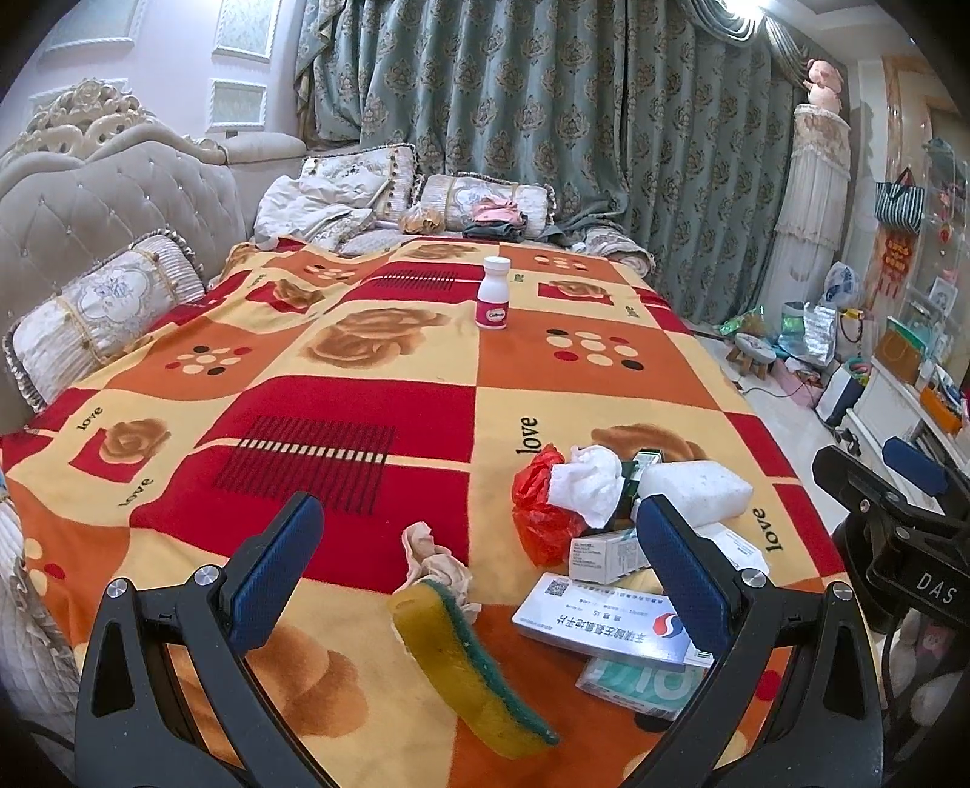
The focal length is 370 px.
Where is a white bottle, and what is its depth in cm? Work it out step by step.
Position in the image: (495, 293)
Opposite edges: (490, 328), (495, 256)
Size in pixels = √((495 - 490)² + (328 - 256)²) = 72 px
Actual size ≈ 11.2 cm
Depth = focal length · actual size / size in pixels = 370 · 11.2 / 72 = 57.6 cm
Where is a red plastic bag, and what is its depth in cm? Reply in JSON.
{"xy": [537, 509], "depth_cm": 23.9}
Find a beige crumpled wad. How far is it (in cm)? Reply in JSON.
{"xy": [434, 560], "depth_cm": 21.6}
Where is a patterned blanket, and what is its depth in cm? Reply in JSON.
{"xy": [363, 394], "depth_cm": 40.5}
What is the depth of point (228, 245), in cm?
113.3
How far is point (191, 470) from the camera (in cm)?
28.7
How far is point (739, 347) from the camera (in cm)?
165.4
